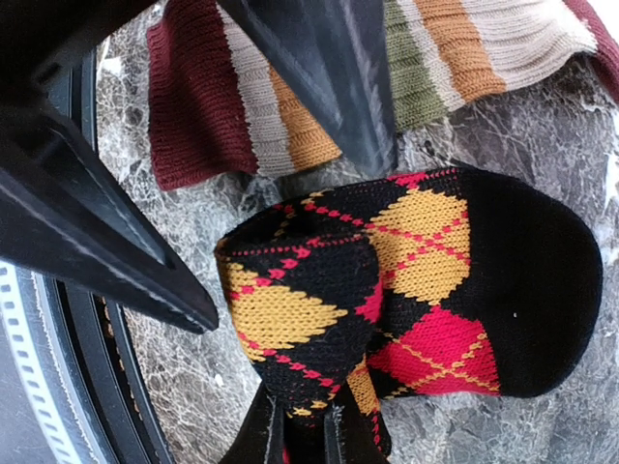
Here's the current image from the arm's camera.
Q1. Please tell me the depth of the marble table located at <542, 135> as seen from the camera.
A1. Approx. 8.9 cm.

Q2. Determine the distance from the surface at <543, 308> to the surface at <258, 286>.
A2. Approx. 8.6 cm.

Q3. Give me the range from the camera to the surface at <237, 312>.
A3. Approx. 7.1 cm.

